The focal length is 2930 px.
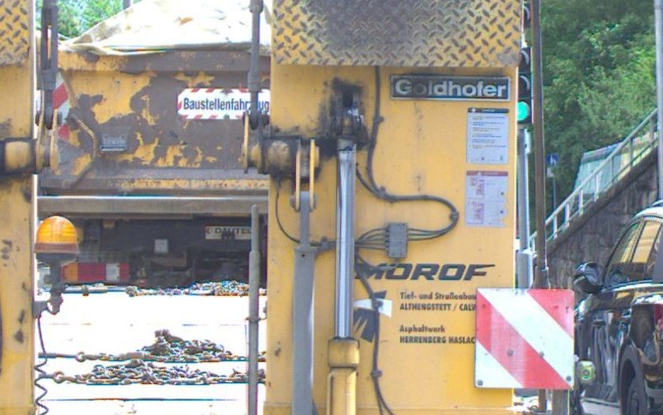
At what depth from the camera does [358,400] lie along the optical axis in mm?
8318

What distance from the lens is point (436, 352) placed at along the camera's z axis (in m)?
8.70

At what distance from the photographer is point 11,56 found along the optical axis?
27.2 feet

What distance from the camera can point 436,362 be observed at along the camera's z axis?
843cm

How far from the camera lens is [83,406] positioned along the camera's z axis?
10.1 metres
